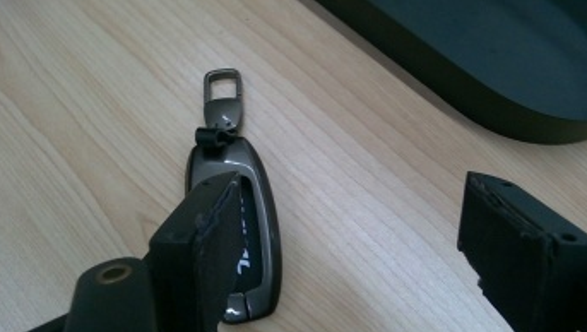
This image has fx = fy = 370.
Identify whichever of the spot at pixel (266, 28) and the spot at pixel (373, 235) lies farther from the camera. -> The spot at pixel (266, 28)
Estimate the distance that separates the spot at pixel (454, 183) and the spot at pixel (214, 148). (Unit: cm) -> 12.7 cm
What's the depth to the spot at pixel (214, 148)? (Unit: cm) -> 18.5 cm
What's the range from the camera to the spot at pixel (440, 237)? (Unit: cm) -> 18.6 cm
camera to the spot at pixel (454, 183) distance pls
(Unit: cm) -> 19.6 cm
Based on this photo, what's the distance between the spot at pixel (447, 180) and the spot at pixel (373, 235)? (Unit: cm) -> 5.2 cm
